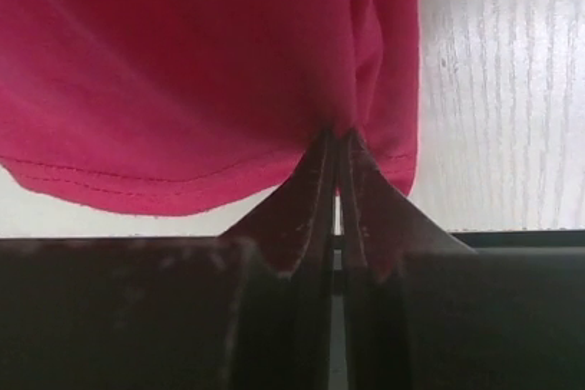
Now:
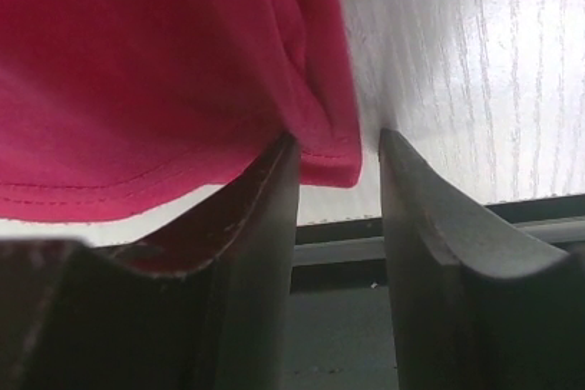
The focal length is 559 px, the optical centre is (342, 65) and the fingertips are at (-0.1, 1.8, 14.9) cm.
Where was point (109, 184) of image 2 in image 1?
[189, 178]
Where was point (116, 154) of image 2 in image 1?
[208, 150]
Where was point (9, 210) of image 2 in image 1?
[85, 196]
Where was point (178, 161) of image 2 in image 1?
[254, 161]
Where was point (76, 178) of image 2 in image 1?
[159, 171]
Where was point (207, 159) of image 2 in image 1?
[278, 162]
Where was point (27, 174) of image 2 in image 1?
[112, 164]
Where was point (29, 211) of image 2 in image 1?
[104, 199]
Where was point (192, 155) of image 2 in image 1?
[268, 157]
